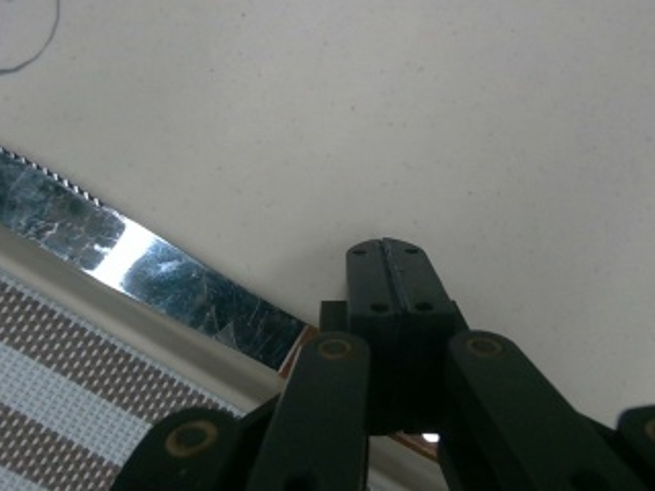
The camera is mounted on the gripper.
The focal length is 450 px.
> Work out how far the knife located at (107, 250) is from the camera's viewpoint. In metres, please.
The camera is 0.107m from the knife located at (107, 250).
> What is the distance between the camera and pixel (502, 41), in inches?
About 4.8in from the camera.
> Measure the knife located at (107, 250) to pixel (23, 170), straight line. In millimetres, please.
Best guess: 26mm.
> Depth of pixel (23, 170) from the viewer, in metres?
Approximately 0.105m.
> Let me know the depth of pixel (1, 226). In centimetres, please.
The camera is 10.4cm from pixel (1, 226).
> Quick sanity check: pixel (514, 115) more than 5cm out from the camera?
yes
